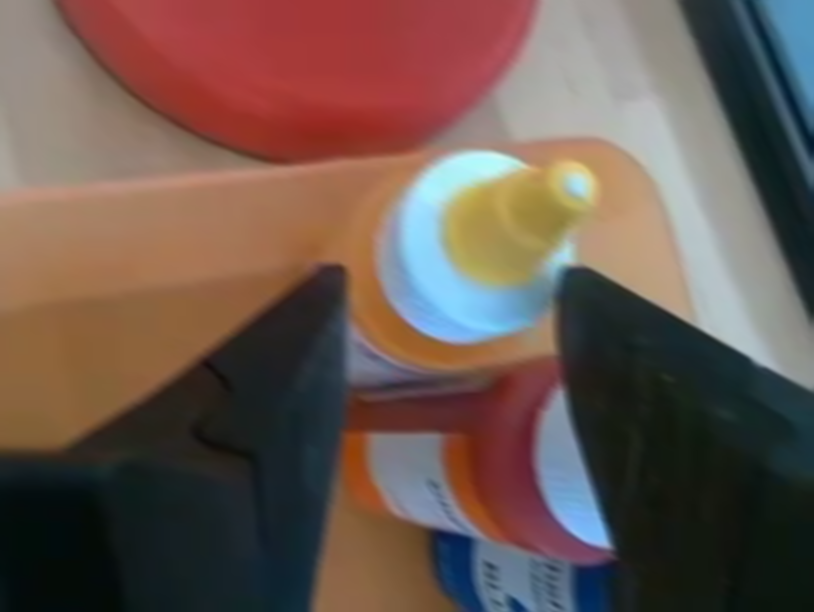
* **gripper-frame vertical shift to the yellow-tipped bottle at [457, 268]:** Up by 0.8 cm.
